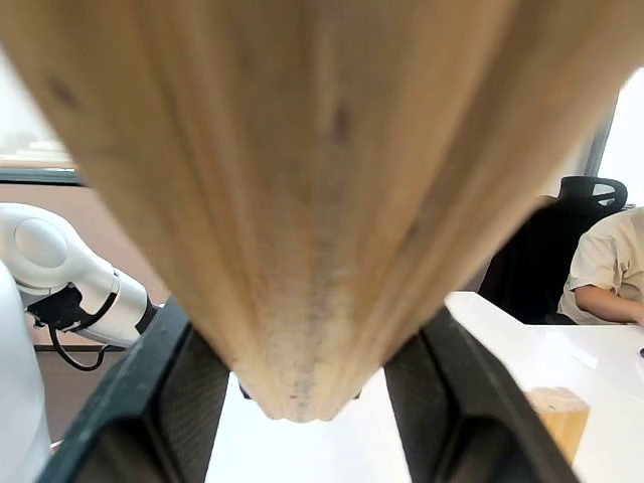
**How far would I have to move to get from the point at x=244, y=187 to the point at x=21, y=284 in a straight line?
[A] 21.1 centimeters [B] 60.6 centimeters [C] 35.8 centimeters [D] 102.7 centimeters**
C

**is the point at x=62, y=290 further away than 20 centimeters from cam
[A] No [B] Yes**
B

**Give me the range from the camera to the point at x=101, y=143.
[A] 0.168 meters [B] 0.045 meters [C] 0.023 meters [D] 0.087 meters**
B

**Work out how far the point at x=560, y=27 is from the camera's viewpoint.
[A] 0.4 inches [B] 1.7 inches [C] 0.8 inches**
B

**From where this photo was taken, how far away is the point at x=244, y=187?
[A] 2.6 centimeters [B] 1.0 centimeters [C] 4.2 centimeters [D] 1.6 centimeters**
C

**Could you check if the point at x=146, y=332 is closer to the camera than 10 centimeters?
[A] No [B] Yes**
B

